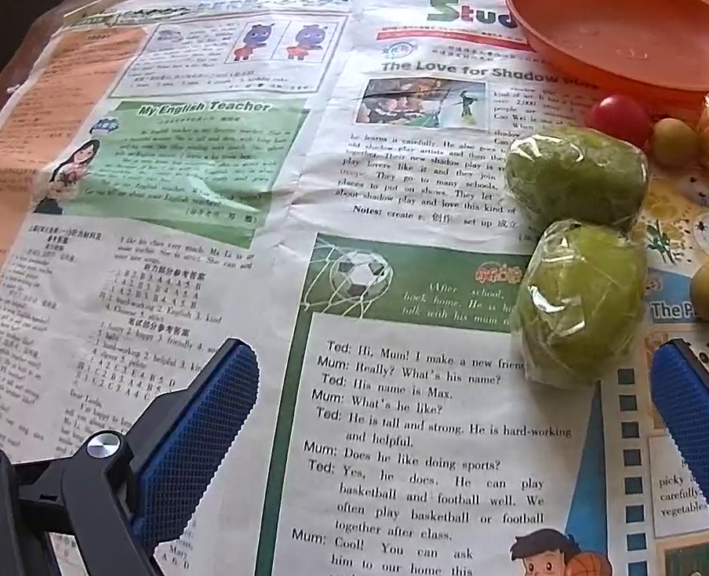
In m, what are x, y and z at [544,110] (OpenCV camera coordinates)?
(0.086, -0.082, 0.200)

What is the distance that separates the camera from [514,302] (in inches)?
6.32

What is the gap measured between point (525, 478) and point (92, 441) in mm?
115

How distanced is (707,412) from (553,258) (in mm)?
66

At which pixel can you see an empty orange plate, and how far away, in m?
(632, 41), 0.220 m

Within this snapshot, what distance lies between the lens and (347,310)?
0.540 ft

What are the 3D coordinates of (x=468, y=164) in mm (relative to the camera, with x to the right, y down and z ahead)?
(46, -50, 190)

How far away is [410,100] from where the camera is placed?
0.213 metres

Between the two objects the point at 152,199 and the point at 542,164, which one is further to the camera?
the point at 152,199

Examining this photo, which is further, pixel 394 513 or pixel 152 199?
pixel 152 199

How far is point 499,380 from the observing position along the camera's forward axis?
147 mm

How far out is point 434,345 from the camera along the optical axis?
0.155 m

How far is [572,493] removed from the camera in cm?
12.6

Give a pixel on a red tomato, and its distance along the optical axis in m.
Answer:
[620,119], 0.169 m

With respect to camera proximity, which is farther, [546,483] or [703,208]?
[703,208]

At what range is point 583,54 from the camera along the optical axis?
0.216 meters

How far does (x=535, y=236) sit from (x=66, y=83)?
0.311 meters

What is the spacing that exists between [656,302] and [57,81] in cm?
37.7

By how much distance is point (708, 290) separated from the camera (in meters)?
0.133
